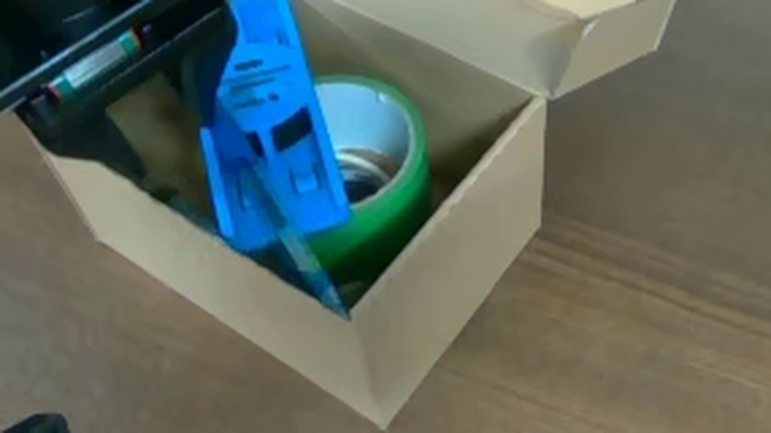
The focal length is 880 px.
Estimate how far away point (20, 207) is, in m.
0.476
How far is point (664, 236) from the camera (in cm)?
46.3
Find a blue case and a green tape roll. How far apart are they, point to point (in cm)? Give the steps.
Blue case: at (266, 123), depth ≈ 37.7 cm
Green tape roll: at (374, 125), depth ≈ 43.0 cm
Difference across the image ≈ 3.9 cm
Depth difference = 43.0 − 37.7 = 5.3 cm
Distance = √(difference across the image² + depth difference²) = √(3.9² + 5.3²) = 6.6 cm
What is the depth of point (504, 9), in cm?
48.8
